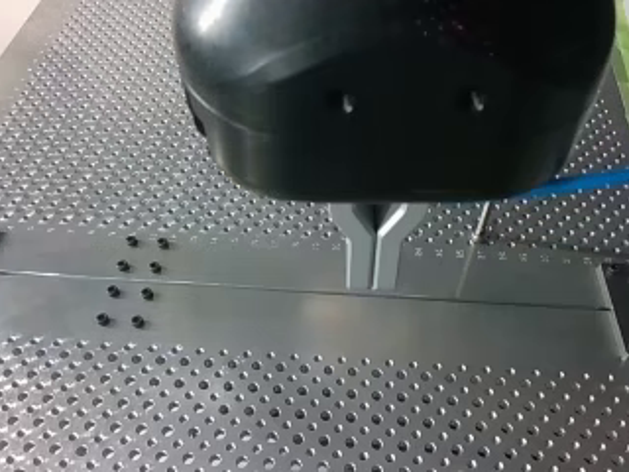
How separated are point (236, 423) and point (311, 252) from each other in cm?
18.0

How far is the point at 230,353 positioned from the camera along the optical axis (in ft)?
1.641

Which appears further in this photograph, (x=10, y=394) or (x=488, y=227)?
(x=488, y=227)

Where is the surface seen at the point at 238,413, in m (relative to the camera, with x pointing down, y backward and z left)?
(0.139, -0.464, 0.059)

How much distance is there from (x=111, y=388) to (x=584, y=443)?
14.64 inches

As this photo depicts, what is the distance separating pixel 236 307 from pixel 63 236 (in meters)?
0.193

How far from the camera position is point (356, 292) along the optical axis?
0.539 metres

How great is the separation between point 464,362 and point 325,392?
0.392 ft

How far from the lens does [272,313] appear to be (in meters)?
0.526

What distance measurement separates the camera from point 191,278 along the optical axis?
0.553m

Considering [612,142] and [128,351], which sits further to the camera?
[612,142]

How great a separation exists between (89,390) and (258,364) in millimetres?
136

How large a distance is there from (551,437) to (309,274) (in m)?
0.244

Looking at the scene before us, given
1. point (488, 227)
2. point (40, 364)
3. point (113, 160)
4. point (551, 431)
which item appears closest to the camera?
point (551, 431)

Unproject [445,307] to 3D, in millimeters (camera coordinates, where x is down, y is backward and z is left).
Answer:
(64, -531, -117)

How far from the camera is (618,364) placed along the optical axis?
49.4cm

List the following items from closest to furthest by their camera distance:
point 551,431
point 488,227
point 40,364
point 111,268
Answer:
point 551,431 < point 40,364 < point 111,268 < point 488,227

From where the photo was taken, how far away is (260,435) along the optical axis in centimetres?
45.3

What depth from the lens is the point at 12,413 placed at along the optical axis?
1.526 ft

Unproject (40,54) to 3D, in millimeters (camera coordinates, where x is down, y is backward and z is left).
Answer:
(-236, -794, 356)

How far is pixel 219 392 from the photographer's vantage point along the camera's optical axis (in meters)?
0.476

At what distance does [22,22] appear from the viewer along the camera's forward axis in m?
0.868

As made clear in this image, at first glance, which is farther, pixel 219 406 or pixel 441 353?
pixel 441 353
